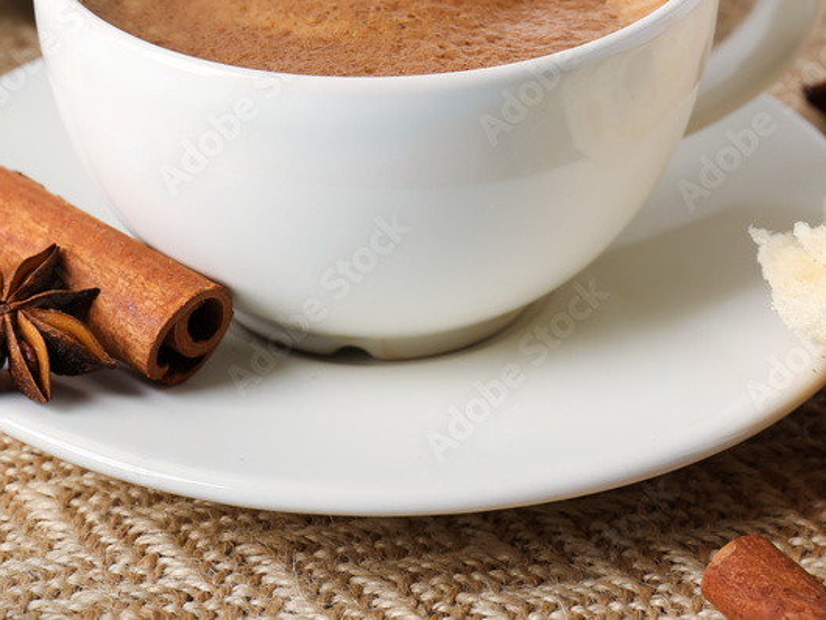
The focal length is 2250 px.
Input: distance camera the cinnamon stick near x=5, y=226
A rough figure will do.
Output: The cinnamon stick near x=5, y=226 sits about 0.33 m away.
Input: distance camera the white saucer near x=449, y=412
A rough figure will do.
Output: The white saucer near x=449, y=412 sits about 0.31 m away.
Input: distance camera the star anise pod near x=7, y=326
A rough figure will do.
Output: The star anise pod near x=7, y=326 sits about 0.31 m away.
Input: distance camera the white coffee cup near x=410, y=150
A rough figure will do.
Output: The white coffee cup near x=410, y=150 sits about 0.30 m away.
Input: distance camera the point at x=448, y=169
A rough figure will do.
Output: The point at x=448, y=169 sits about 0.30 m away.
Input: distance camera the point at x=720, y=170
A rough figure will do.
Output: The point at x=720, y=170 sits about 0.36 m away.
